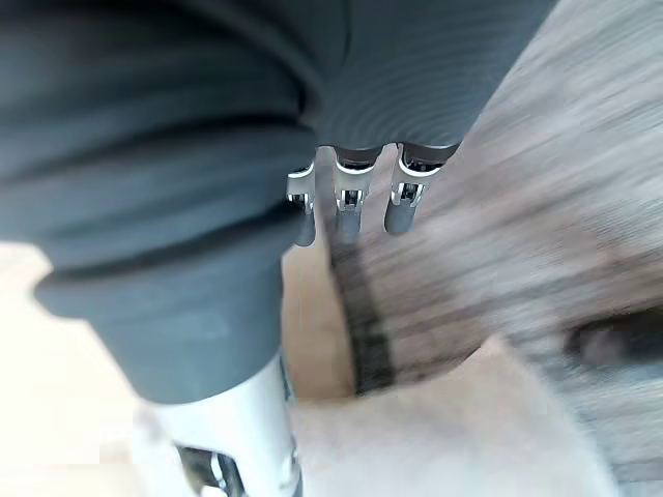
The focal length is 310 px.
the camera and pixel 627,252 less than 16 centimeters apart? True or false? False.
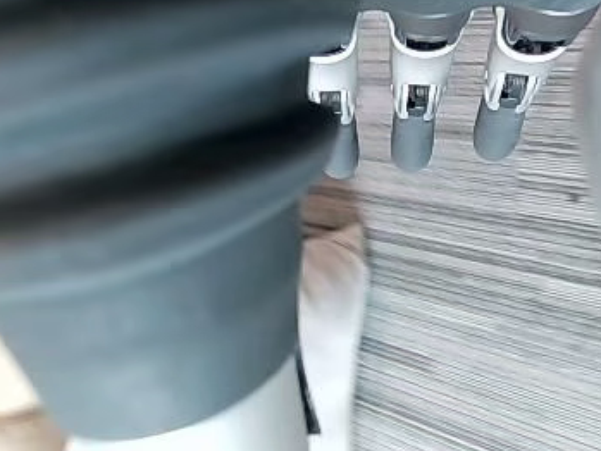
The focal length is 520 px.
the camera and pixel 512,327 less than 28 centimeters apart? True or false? False.
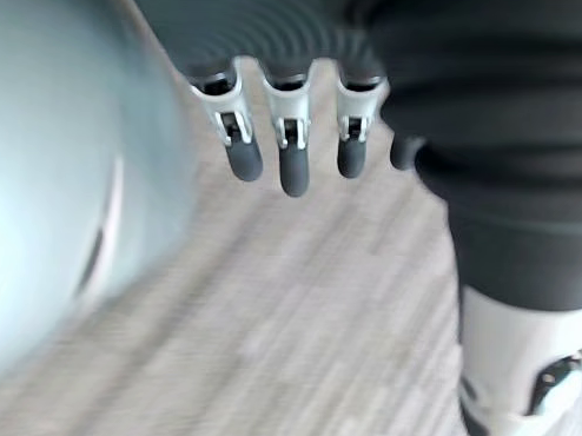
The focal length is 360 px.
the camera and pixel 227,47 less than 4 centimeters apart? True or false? False.
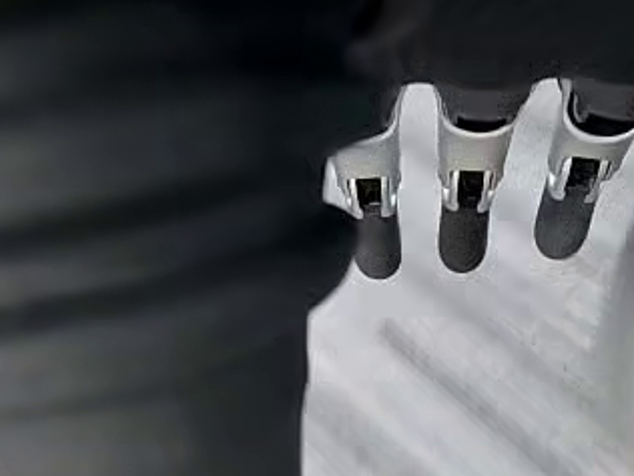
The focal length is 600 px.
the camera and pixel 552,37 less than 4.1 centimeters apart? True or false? False.
